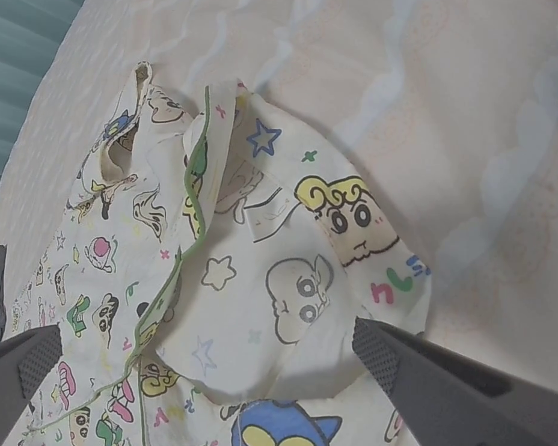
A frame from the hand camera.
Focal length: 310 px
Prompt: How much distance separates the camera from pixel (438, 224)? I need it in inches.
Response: I'd estimate 5in.

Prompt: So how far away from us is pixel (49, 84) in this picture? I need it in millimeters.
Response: The depth is 737mm.

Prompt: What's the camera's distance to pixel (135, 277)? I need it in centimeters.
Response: It's 22cm away.

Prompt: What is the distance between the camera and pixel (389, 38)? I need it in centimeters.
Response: The depth is 14cm.

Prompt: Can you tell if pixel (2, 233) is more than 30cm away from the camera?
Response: yes

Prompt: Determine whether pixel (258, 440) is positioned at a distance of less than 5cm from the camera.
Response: no

